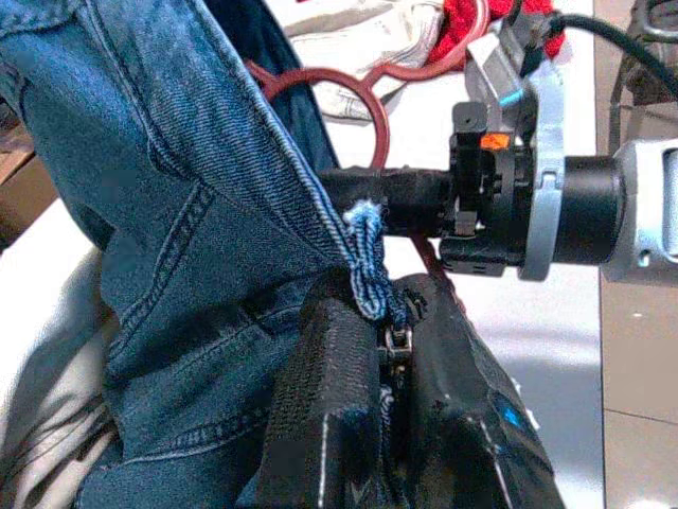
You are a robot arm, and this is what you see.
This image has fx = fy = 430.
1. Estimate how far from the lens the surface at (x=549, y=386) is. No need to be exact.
Around 27 centimetres.
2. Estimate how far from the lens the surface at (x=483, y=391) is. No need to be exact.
Around 6 centimetres.
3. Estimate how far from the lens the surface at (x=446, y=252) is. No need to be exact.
Around 17 centimetres.
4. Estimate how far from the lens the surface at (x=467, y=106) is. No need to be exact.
Around 16 centimetres.
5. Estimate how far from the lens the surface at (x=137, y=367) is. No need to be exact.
Around 19 centimetres.
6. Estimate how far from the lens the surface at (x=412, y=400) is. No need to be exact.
Around 6 centimetres.
